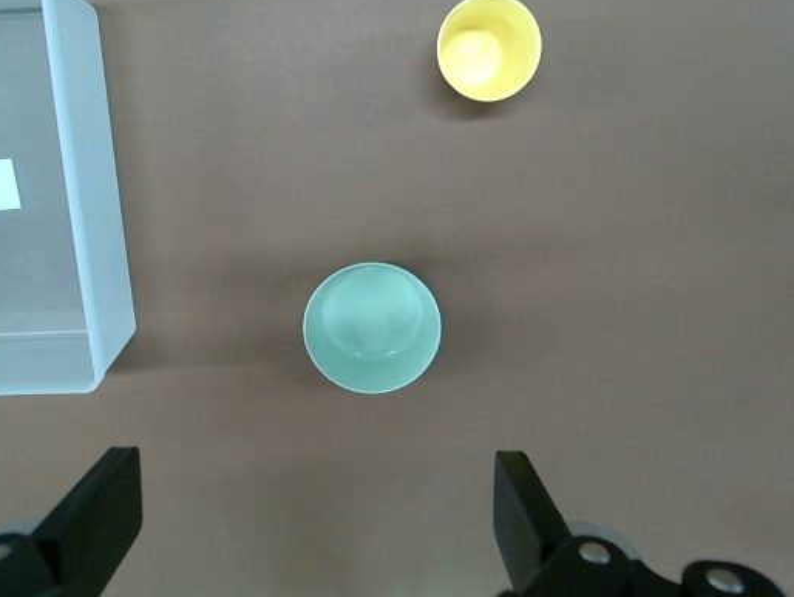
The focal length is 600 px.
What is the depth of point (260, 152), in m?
0.54
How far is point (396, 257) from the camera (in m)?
0.56
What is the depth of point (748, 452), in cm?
59.4
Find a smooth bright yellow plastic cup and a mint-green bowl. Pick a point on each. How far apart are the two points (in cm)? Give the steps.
Smooth bright yellow plastic cup: at (488, 44), depth ≈ 51.5 cm
Mint-green bowl: at (373, 330), depth ≈ 57.6 cm
Difference in the image plane ≈ 27.4 cm
Depth difference = 57.6 − 51.5 = 6.1 cm
Straight-line distance = √(difference in the image plane² + depth difference²) = √(27.4² + 6.1²) = 28.1 cm
